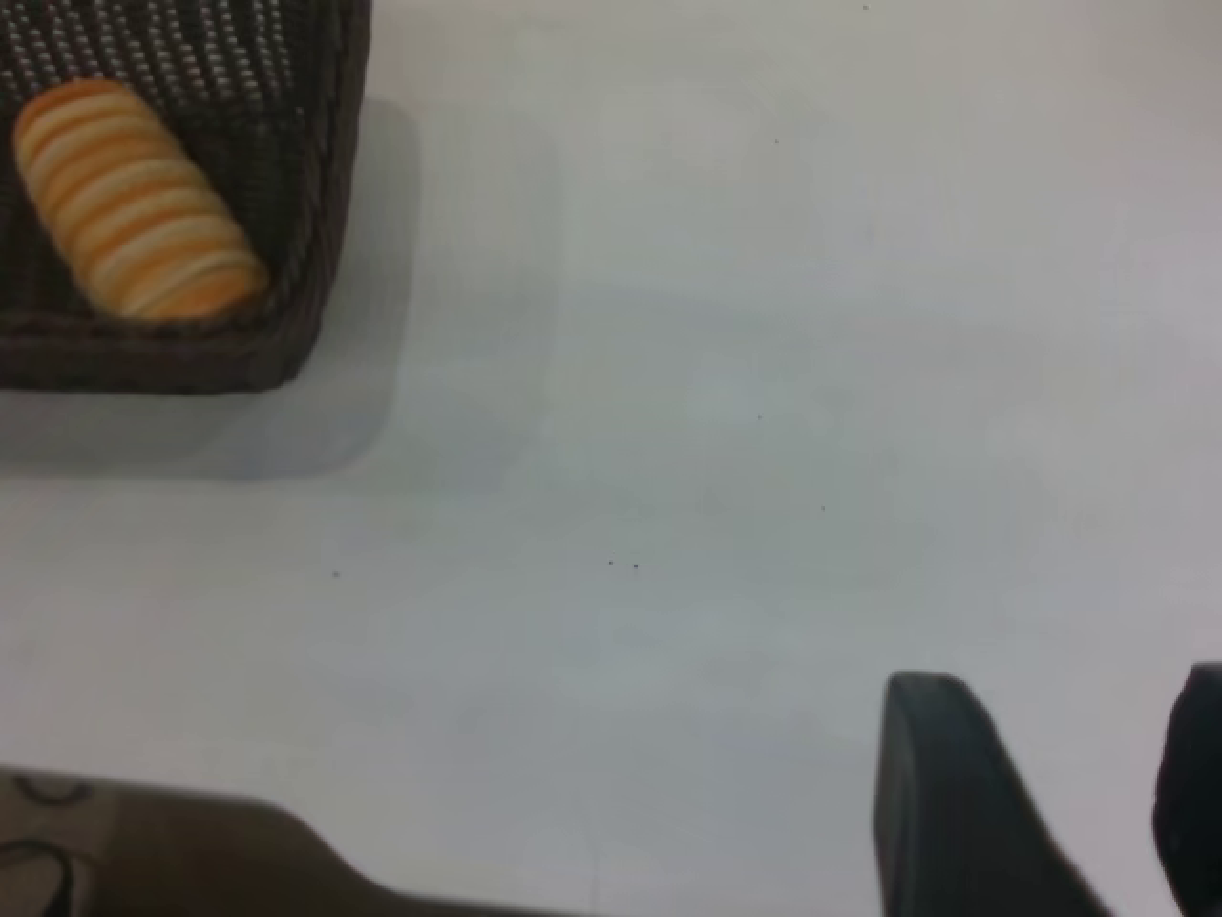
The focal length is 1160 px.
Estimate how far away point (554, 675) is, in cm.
43.1
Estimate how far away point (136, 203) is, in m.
0.45
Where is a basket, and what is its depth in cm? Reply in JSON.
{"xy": [256, 81], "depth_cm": 51.6}
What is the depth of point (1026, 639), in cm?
43.7
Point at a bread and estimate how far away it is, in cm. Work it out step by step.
Location: (155, 247)
Edge pixels: (62, 253), (194, 165)
Size in the image = sqrt((194 - 62)^2 + (253 - 165)^2) = 159 px
Actual size ≈ 6.2 cm
Distance = focal length * actual size / size in the image = 1160 * 6.2 / 159 = 45.2 cm
